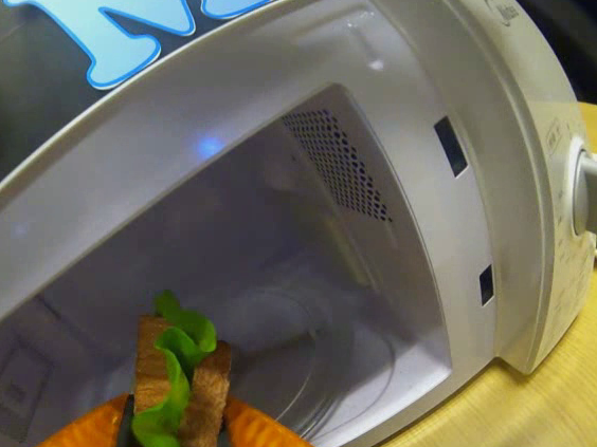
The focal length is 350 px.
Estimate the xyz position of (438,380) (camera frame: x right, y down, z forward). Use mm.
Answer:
(93, 97, 172)

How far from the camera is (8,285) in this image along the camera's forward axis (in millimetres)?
67

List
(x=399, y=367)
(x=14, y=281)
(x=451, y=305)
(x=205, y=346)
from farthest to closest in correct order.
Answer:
(x=399, y=367) → (x=451, y=305) → (x=205, y=346) → (x=14, y=281)

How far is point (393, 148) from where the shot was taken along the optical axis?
0.360 feet

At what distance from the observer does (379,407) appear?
177mm

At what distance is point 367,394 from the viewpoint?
189 millimetres

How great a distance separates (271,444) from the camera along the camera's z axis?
8.7 centimetres

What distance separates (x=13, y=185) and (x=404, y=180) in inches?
4.79

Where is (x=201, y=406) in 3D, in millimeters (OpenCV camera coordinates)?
(-28, 71, 97)

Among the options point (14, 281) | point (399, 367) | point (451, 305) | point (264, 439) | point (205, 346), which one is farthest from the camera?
point (399, 367)

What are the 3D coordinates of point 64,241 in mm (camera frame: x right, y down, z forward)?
(-60, 5, 73)

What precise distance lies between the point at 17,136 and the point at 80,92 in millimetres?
103

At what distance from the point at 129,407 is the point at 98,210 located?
3.39 inches

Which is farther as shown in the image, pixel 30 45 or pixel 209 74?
pixel 30 45

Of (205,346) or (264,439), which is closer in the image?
(264,439)

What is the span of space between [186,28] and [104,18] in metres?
0.110

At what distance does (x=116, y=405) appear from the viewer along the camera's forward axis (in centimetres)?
9.9

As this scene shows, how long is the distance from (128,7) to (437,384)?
537 millimetres

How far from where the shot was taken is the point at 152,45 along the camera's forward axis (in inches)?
13.70

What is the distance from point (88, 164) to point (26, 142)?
364 millimetres

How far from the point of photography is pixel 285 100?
8.9cm

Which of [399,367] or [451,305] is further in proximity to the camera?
[399,367]

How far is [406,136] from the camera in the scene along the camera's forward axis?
0.110m
